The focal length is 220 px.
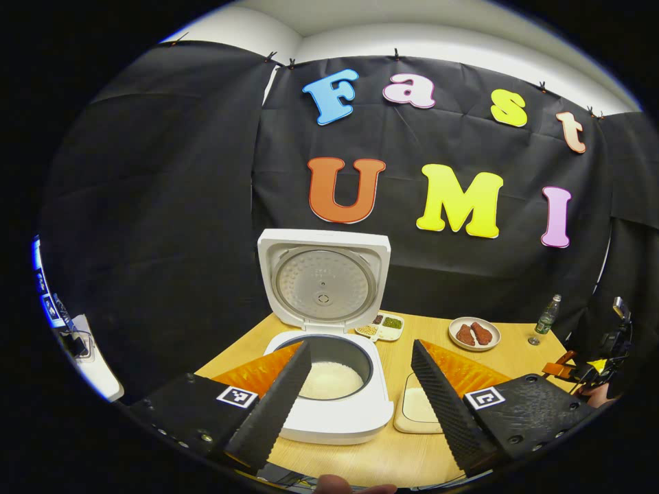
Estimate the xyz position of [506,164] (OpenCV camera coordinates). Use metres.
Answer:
(0.670, -0.384, 0.587)

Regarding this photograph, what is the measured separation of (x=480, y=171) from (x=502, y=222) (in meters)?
0.246

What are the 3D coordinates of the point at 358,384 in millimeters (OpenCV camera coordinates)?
(45, 321, 365)

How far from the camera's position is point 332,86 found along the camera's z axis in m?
0.725

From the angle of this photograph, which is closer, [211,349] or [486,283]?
[486,283]

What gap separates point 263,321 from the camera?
694 millimetres

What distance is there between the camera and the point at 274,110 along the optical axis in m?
0.808

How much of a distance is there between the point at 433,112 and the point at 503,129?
304mm

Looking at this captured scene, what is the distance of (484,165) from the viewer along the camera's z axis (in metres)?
0.630

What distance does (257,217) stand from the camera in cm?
94.4

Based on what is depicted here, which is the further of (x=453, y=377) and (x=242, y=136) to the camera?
(x=242, y=136)

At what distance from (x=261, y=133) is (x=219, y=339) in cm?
107.1

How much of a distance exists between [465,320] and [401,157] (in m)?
0.749

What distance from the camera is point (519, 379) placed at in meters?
0.050

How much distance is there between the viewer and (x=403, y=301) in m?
0.828

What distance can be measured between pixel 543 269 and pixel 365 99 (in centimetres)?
110.4

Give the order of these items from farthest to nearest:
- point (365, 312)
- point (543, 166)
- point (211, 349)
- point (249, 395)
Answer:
point (211, 349)
point (543, 166)
point (365, 312)
point (249, 395)

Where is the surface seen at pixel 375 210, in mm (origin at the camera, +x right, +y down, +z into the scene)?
(176, -159, 820)

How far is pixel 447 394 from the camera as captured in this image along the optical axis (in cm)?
6.5

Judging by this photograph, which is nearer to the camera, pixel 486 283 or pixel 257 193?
pixel 486 283

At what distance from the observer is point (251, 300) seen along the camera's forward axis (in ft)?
3.209

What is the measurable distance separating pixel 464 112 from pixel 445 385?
98.2 cm

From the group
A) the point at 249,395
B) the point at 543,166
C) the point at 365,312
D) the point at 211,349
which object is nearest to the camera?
the point at 249,395
